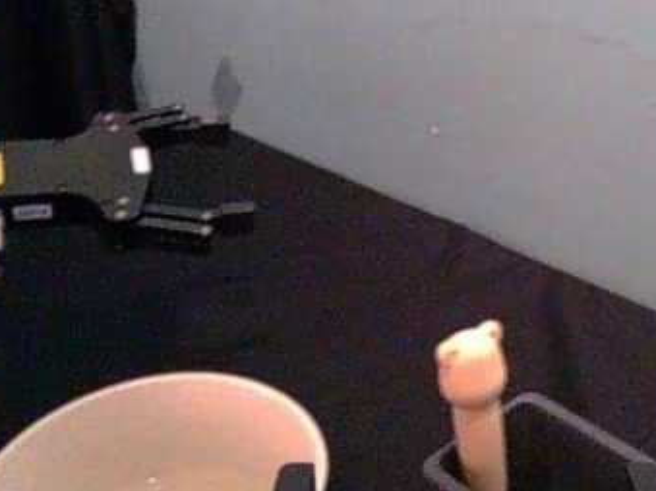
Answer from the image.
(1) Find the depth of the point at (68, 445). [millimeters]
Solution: Around 343 mm.
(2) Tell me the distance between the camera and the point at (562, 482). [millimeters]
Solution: Around 240 mm.
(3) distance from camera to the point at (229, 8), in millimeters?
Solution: Around 837 mm.
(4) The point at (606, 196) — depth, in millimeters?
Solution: Around 524 mm.
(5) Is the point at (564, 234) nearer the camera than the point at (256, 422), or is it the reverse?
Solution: The point at (256, 422).
